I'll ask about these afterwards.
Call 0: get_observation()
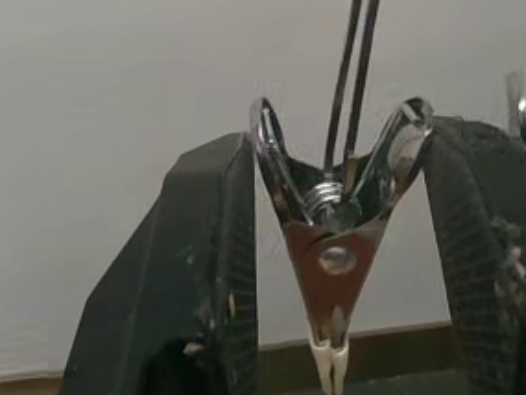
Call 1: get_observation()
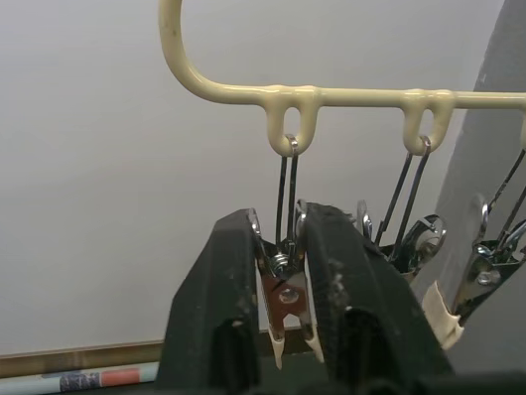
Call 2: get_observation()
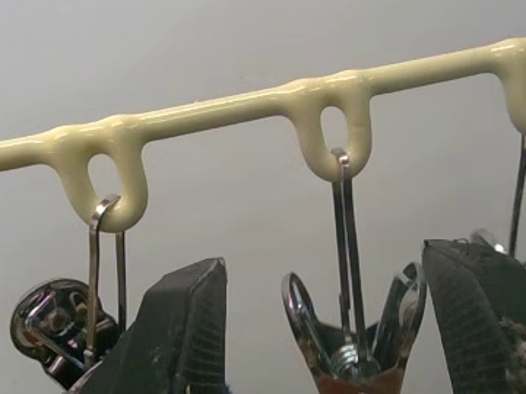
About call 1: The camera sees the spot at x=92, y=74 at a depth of 23.3 inches.
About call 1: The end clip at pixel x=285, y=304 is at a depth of 4.7 inches.
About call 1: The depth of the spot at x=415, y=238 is 7.7 inches.
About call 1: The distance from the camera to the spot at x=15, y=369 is 33.4 inches.
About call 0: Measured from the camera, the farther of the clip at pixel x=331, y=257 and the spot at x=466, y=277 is the clip at pixel x=331, y=257.
